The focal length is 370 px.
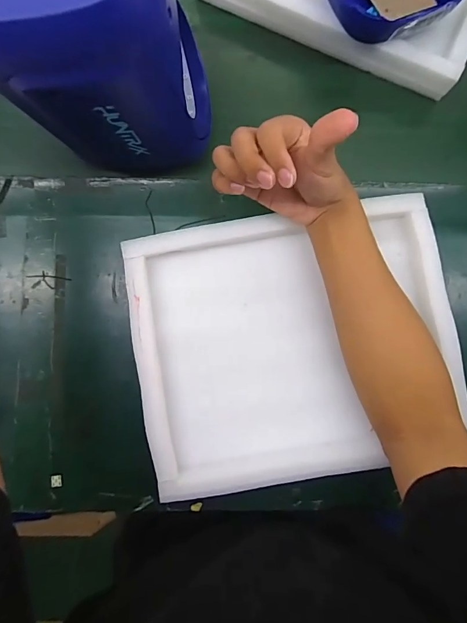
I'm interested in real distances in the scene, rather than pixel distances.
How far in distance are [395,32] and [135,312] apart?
0.437m

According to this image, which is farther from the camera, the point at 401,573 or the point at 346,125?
the point at 401,573

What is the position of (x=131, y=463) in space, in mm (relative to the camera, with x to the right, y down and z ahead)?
(-125, 186, 464)

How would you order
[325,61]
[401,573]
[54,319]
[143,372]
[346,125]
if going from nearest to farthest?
[346,125] → [401,573] → [143,372] → [54,319] → [325,61]

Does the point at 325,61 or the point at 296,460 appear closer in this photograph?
the point at 296,460

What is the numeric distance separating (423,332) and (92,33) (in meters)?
0.385

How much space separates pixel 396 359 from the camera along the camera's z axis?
370 millimetres

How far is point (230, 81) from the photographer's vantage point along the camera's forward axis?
0.540 meters

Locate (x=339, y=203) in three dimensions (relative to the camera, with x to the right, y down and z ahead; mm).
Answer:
(108, -110, 364)

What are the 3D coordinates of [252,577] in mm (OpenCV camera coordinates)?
(16, 225, 326)

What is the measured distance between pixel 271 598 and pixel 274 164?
0.349 m

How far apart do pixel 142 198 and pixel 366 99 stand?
35.0 centimetres

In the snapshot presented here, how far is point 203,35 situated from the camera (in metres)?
0.500

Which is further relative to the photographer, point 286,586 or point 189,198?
point 189,198

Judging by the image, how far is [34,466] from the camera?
44.3 cm

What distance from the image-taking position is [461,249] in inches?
18.04

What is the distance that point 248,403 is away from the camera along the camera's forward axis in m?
0.435

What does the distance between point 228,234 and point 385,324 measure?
0.193 metres

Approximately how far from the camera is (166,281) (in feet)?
1.367

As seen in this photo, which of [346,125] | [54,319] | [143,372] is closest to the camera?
[346,125]

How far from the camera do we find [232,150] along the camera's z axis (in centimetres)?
31.0

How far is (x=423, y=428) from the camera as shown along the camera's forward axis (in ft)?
1.145

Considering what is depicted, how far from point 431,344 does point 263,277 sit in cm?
18.8
